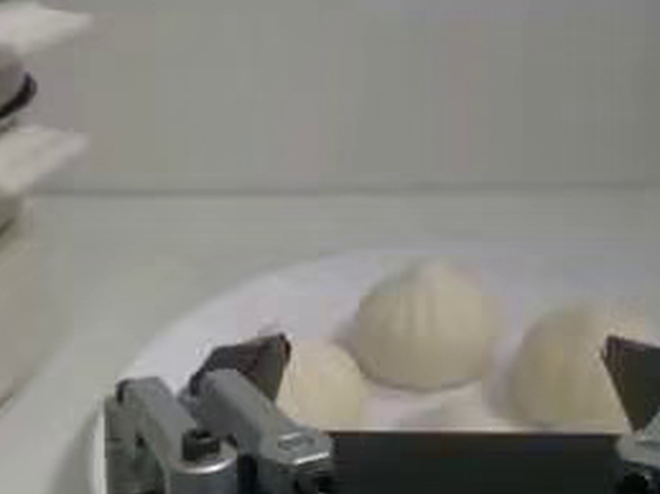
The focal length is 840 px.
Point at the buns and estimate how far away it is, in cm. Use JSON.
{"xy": [424, 322], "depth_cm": 42.6}
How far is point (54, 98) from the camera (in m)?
0.681
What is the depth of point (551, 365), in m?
0.392
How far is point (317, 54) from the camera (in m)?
0.672
